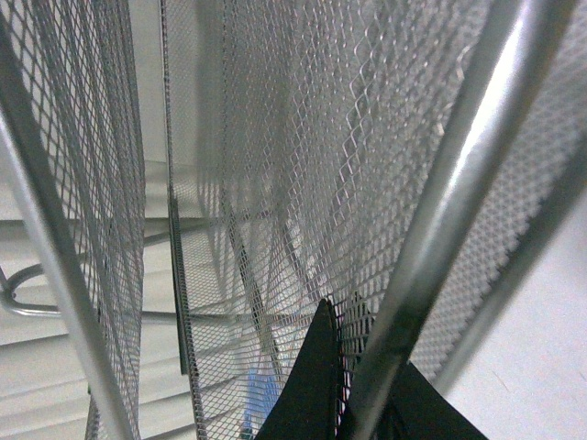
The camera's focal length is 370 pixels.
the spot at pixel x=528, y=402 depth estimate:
0.156 m
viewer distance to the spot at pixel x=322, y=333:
0.081 m
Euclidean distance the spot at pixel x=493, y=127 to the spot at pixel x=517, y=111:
0.006 m
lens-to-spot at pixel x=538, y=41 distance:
0.069 m
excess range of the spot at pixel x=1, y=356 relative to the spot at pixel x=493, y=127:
0.388 m
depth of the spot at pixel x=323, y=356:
0.074 m
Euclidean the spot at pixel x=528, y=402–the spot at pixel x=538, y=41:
0.152 m
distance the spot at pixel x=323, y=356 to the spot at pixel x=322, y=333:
0.007 m
